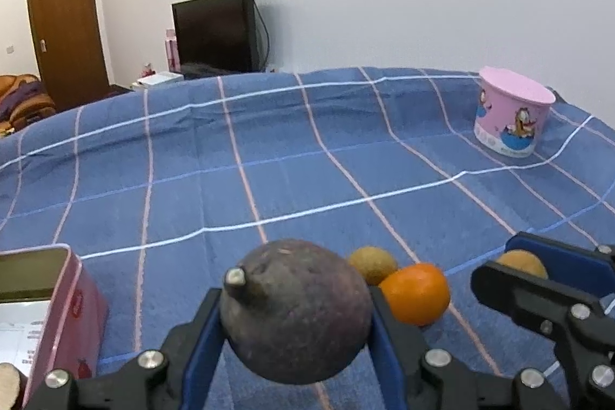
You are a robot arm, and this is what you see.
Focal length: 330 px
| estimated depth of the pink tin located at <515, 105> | 29.1cm |
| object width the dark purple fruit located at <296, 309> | 4.6cm |
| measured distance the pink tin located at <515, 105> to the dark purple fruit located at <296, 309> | 35.0cm |
